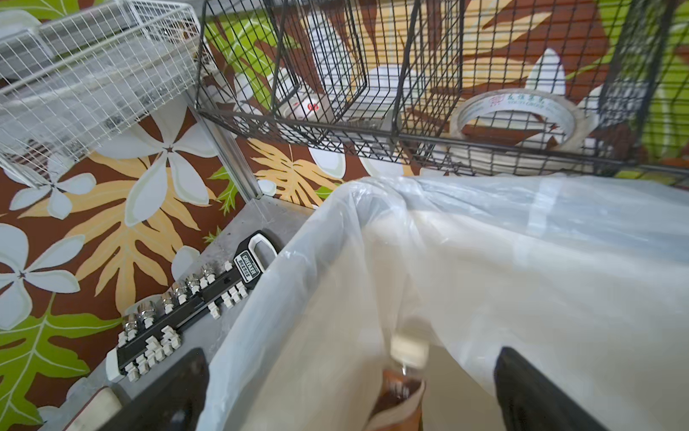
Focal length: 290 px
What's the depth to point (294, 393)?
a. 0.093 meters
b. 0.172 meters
b.
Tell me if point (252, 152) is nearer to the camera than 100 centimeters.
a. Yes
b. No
a.
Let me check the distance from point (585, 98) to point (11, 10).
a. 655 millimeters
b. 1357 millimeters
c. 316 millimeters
a.
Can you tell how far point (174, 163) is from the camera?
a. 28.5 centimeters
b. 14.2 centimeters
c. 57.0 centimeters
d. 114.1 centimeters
c.
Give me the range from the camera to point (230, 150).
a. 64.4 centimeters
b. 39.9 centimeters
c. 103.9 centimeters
a.
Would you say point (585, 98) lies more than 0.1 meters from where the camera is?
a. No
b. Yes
b.
